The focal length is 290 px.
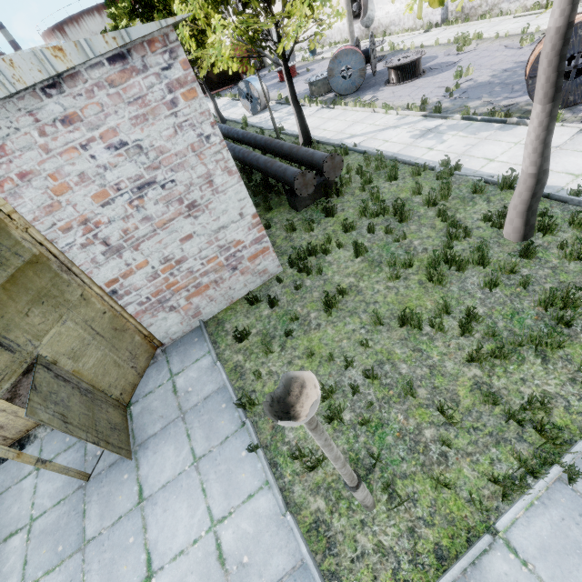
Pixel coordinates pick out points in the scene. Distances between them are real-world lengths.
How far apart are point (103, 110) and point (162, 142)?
2.86ft

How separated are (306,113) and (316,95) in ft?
9.55

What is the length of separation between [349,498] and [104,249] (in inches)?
223

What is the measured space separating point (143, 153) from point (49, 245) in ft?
7.23

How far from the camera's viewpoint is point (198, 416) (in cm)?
545

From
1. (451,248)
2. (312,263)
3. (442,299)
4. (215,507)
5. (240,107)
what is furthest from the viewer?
(240,107)

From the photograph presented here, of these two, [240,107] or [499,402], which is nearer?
[499,402]

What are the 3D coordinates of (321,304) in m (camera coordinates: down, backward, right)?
(0.29, -6.41, 0.67)

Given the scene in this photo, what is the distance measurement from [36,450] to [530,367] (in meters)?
9.32

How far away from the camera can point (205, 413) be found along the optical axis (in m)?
5.46

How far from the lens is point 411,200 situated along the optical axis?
26.1 feet

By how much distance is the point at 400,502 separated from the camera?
12.2 feet

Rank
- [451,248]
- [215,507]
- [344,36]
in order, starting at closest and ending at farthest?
[215,507] < [451,248] < [344,36]

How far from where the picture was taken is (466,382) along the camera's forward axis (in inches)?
174

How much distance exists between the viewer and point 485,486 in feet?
11.7

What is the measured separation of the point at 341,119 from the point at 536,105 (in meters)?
11.2

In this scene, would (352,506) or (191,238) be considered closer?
(352,506)

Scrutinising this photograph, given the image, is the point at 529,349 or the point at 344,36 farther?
the point at 344,36

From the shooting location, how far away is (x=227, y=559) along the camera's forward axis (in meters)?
3.86

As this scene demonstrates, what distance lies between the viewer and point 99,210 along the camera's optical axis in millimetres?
4969

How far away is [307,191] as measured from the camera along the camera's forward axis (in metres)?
8.56

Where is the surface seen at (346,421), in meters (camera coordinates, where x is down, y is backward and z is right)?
(2.05, -4.58, 0.88)

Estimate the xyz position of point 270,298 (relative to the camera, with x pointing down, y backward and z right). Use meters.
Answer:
(0.18, -6.59, -0.46)
